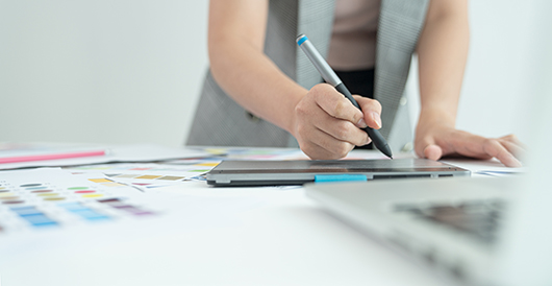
nearer to lens (the surface at column 530, row 166 / the stylus pen): The surface at column 530, row 166.
spatial distance the surface at column 530, row 166 to the stylus pen at column 340, row 88: 10.8 inches.
the surface at column 550, row 195 range from camera: 6.8 inches.
